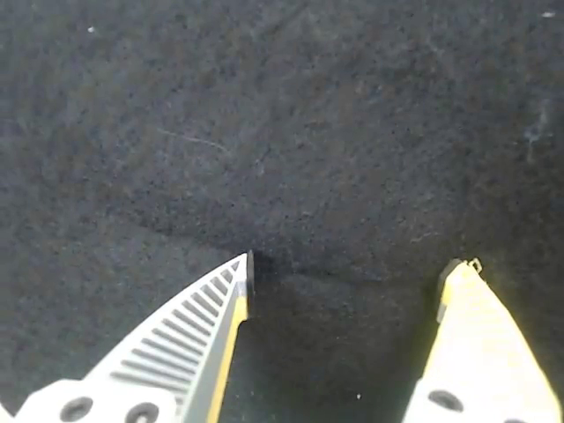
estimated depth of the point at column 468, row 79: 11.9 cm
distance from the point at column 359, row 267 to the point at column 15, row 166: 12.8 cm
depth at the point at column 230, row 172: 13.6 cm
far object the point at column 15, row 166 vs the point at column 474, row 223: the point at column 15, row 166
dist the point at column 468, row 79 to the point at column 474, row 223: 4.4 cm
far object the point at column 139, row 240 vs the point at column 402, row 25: the point at column 139, row 240
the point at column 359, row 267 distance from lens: 13.1 cm
